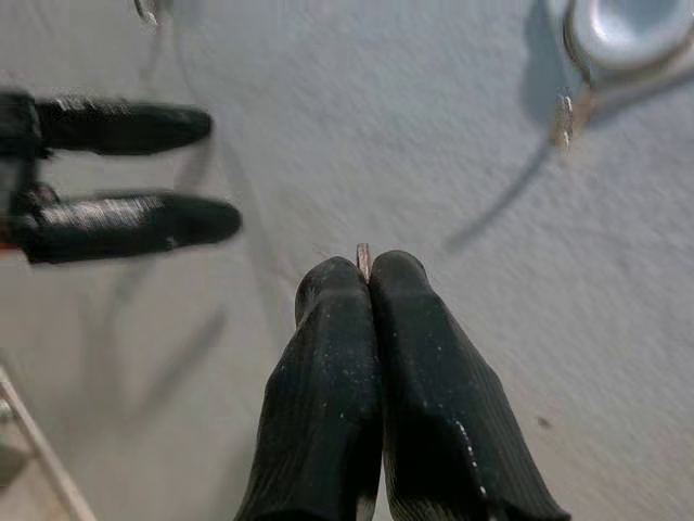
- the point at (308, 140) distance from viewpoint: 206 mm
- range to the point at (172, 117): 238 mm
- depth to the point at (254, 70): 216 mm
- closest to lens, the point at (440, 170) or the point at (667, 280): the point at (667, 280)
- measured depth of the point at (205, 70): 240 mm
